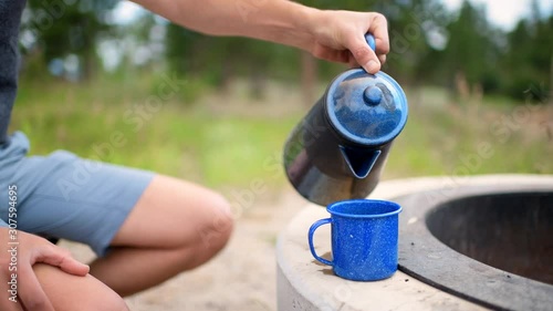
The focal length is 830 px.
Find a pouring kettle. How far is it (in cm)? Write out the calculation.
Position in the image: (345, 136)
Endpoints: (305, 196), (385, 74)
Apparent size = sqrt((385 - 305)**2 + (196 - 74)**2) = 146 px
Actual size ~ 17.0 cm
Distance = focal length * actual size / apparent size = 830 * 17.0 / 146 = 96.6 cm
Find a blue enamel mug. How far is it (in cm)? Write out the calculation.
Position in the image: (361, 238)
Endpoints: (361, 199), (362, 280)
Apparent size = sqrt((362 - 361)**2 + (280 - 199)**2) = 81 px
Actual size ~ 8.6 cm
Distance = focal length * actual size / apparent size = 830 * 8.6 / 81 = 88.1 cm
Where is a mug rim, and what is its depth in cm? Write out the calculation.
Position in the image: (364, 201)
Endpoints: (326, 208), (402, 208)
Apparent size = 402 - 326 = 76 px
Actual size ~ 8.3 cm
Distance = focal length * actual size / apparent size = 830 * 8.3 / 76 = 90.6 cm
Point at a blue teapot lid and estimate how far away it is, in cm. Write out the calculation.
Position in the image: (366, 106)
Endpoints: (334, 79), (398, 133)
Apparent size = sqrt((398 - 334)**2 + (133 - 79)**2) = 84 px
Actual size ~ 9.5 cm
Distance = focal length * actual size / apparent size = 830 * 9.5 / 84 = 93.9 cm
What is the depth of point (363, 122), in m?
0.934
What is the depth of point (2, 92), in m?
1.062
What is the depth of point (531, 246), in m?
1.180
